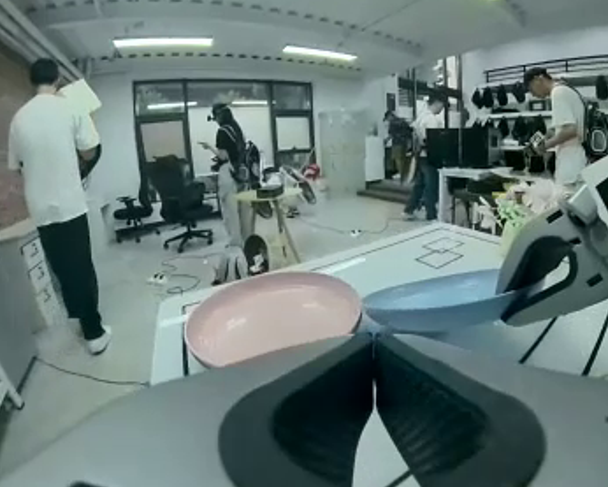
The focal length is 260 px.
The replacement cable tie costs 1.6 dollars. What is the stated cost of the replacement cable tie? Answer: 1.6 dollars
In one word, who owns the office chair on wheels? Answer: Unknown
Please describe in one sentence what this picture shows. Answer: A gripper is positioned before a pink plate and a blue plate on a white table, with several people standing in a bright workshop-like room behind.
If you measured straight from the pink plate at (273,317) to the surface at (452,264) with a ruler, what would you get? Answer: Roughly 39 centimeters.
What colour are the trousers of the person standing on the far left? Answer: Black
